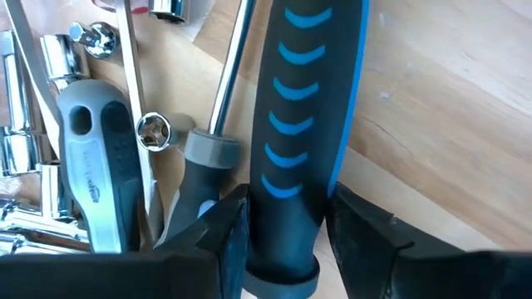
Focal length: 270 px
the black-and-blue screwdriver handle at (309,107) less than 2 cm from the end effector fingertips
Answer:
No.
